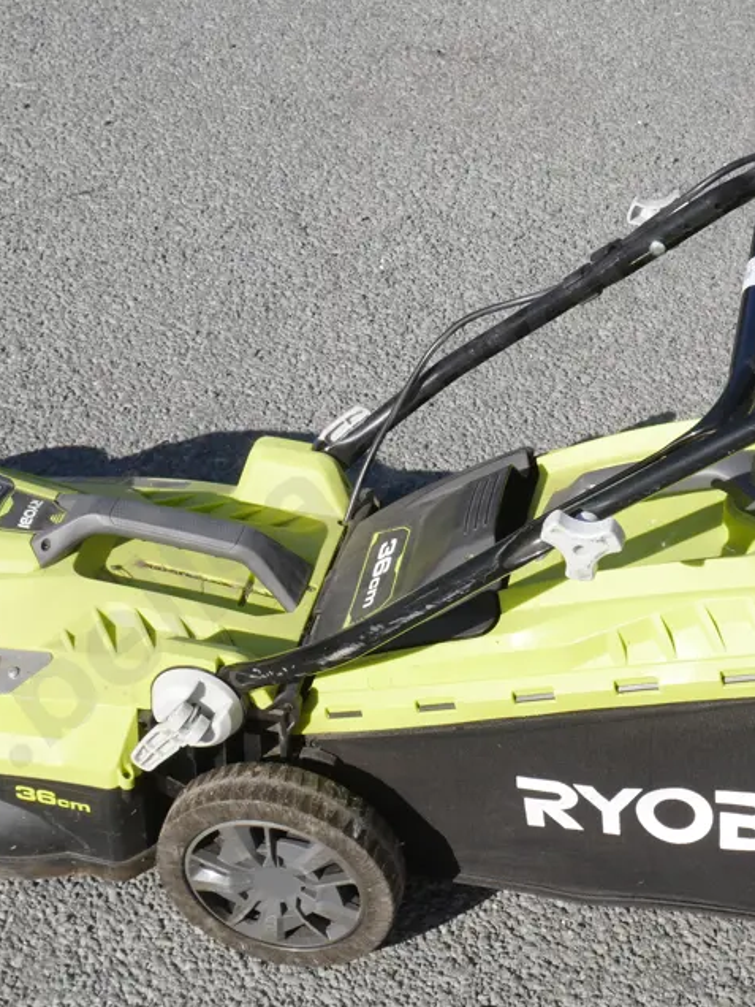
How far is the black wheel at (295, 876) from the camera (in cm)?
153.6
